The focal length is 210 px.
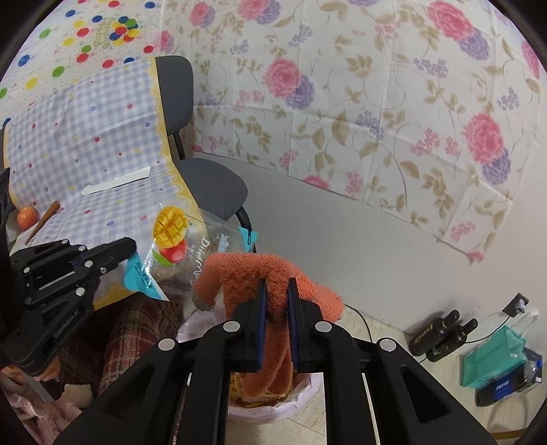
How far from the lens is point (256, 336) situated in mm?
74

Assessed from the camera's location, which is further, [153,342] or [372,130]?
[372,130]

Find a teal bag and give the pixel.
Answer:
(492, 359)

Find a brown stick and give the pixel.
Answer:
(44,219)

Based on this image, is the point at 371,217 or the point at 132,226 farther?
the point at 371,217

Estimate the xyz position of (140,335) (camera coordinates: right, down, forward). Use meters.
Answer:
(-0.240, 0.181, 0.284)

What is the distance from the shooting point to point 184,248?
0.194 meters

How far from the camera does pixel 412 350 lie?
54.3cm

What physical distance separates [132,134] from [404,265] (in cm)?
85.4

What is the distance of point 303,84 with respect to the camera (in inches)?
16.29

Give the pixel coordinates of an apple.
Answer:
(27, 217)

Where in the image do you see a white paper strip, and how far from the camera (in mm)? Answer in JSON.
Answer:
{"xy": [116, 183], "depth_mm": 430}

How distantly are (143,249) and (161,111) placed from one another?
438 mm

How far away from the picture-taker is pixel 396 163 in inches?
15.71

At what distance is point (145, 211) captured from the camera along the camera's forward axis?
0.323 meters

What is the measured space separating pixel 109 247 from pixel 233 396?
421 millimetres

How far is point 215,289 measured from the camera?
158 millimetres

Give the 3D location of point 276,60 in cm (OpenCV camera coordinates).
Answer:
(0.2, -44.1, 40.5)

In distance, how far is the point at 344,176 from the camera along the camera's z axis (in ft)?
1.616

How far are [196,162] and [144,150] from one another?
0.182 metres

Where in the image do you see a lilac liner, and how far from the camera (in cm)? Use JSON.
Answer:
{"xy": [191, 325], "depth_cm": 35.7}

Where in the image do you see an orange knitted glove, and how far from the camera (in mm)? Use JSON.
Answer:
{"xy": [246, 274], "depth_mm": 118}

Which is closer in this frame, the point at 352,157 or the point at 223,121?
the point at 352,157
